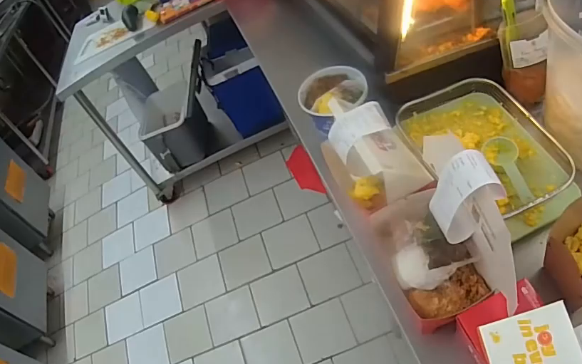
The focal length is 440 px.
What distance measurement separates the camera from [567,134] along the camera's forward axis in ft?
1.960

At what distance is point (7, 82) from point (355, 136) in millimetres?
3491

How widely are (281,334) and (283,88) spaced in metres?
0.882

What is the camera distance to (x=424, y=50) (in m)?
0.690

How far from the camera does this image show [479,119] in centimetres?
73.5

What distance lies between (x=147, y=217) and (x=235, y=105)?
66.0cm

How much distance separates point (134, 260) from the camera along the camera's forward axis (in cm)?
183.7

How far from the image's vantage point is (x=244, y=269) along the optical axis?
1.629 meters

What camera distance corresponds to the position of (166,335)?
5.131ft

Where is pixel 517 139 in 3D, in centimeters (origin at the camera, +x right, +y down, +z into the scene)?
(38.0, -8.7, 67.6)

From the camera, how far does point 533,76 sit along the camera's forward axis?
69.6cm

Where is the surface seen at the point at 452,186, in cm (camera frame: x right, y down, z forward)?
(18.9, 0.1, 49.3)

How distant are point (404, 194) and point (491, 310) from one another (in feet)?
0.672

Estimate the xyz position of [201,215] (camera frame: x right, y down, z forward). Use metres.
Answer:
(-0.389, 0.136, 1.878)

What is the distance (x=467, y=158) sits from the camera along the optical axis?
485 millimetres

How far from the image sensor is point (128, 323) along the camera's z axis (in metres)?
1.648
